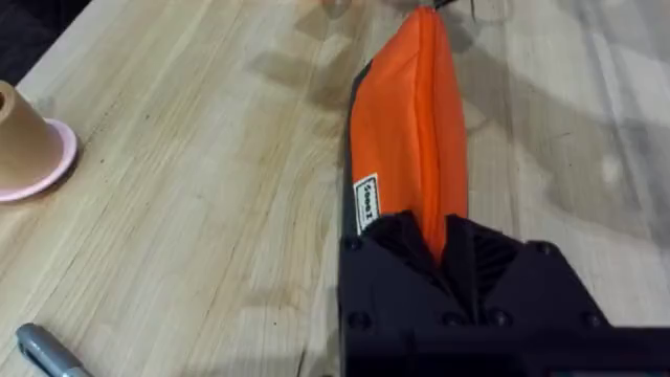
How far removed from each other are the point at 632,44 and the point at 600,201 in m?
0.21

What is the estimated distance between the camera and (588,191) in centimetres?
29.4

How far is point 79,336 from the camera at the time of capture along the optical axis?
0.779 ft

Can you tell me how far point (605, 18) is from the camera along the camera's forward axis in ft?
1.34

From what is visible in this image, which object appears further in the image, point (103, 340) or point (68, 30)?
point (68, 30)

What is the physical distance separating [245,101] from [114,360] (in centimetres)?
22.3

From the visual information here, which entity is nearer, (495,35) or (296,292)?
(296,292)

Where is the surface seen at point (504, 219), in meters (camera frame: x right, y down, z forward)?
(0.127, 0.020, 0.281)

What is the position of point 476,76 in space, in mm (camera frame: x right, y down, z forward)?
(137, -109, 361)

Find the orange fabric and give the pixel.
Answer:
[414, 126]

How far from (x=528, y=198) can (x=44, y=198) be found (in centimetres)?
36.9

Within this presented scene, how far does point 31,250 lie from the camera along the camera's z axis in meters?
0.27

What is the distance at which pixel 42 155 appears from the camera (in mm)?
284

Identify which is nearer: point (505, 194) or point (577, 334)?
point (577, 334)

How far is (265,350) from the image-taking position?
23.3 centimetres

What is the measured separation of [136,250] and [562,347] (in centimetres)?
26.2

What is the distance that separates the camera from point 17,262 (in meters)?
0.26

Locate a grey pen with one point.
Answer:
(42,352)

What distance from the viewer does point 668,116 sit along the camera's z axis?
33.5cm
